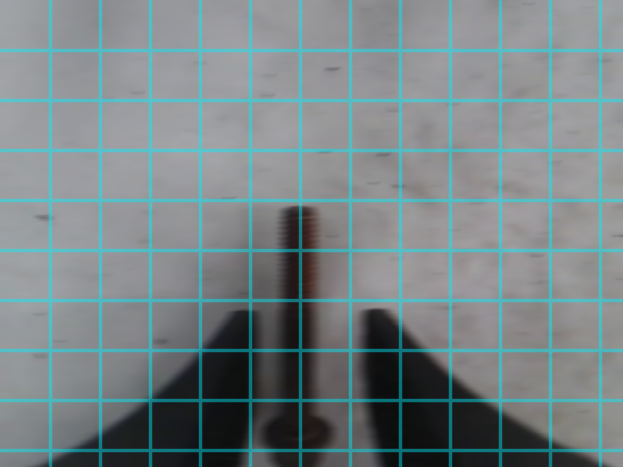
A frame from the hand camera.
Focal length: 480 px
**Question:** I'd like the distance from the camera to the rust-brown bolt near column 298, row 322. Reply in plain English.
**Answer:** Its depth is about 12.7 centimeters.

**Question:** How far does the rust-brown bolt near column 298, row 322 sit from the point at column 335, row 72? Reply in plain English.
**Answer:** About 7.2 centimeters, straight-line.

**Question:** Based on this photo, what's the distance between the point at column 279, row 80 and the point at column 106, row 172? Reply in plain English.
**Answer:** About 5.4 centimeters, straight-line.

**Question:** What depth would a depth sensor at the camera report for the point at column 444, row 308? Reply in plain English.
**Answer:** Roughly 15.1 centimeters from the viewpoint.

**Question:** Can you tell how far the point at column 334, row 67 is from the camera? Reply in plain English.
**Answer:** Estimated at 13.8 centimeters.

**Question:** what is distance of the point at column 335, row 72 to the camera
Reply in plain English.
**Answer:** Looks like 13.8 centimeters.

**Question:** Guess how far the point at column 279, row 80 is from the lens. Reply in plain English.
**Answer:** About 13.6 centimeters.

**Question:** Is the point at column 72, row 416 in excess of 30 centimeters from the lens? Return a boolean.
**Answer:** False

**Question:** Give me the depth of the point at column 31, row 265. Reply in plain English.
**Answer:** 13.1 centimeters or so.

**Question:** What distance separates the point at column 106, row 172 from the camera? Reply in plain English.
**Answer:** It's roughly 13.1 centimeters from the lens.

